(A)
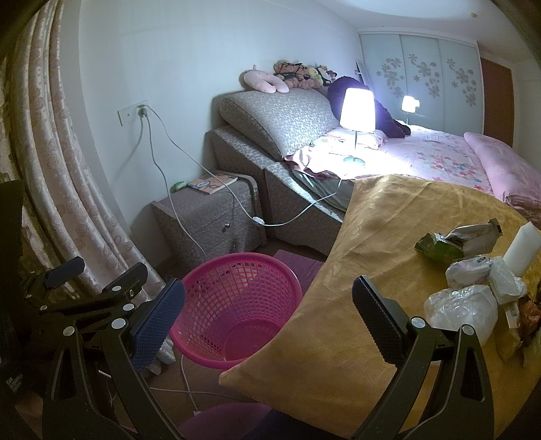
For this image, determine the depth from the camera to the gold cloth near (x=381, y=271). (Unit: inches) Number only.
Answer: 8.4
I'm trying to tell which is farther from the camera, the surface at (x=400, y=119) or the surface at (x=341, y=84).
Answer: surface at (x=400, y=119)
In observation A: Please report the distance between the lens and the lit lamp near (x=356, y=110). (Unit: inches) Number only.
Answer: 29.0
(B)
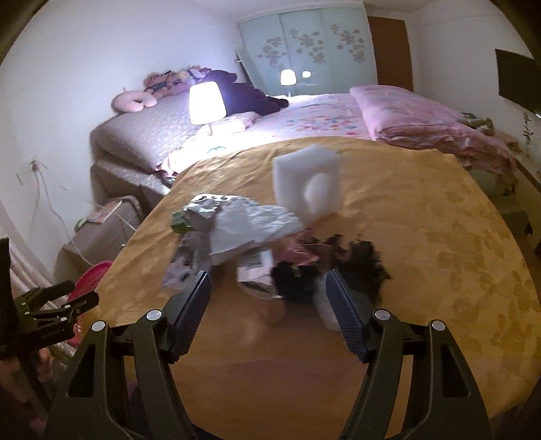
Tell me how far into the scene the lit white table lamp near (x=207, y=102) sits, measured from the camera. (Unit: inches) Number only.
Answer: 30.9
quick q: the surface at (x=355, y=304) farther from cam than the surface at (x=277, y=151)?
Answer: No.
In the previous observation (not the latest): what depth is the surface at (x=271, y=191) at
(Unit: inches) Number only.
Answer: 40.8
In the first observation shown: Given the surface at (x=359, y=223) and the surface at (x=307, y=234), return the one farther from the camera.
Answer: surface at (x=307, y=234)
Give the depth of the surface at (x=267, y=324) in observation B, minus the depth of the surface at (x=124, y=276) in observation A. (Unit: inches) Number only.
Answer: 1.5
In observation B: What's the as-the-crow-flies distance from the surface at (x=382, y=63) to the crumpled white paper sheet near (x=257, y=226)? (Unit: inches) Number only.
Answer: 153.1
